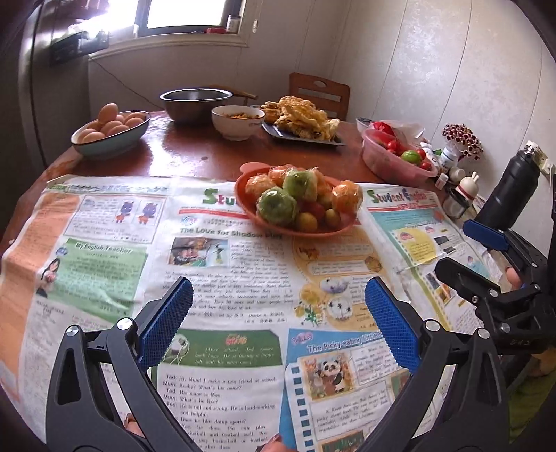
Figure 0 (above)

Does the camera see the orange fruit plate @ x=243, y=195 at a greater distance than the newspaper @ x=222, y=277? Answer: yes
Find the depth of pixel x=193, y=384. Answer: ~11.6 cm
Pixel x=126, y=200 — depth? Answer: ~23.0 cm
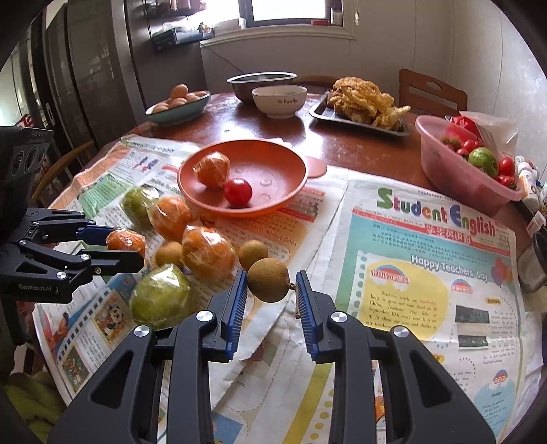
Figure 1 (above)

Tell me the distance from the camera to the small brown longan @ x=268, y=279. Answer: ~11.4 cm
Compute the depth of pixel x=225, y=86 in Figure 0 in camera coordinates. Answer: ~102.4 cm
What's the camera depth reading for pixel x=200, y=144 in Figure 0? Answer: ~38.6 cm
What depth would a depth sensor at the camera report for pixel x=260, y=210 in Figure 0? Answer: ~21.7 cm
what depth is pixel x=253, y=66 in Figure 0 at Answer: ~100.5 cm
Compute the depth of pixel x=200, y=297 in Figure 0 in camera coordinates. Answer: ~17.1 cm
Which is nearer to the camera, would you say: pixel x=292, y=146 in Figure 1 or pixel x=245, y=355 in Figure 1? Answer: pixel x=245, y=355 in Figure 1
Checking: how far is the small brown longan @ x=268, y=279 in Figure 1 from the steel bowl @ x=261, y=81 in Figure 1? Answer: ~47.1 cm
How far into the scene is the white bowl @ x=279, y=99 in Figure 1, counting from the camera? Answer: ~33.9 cm
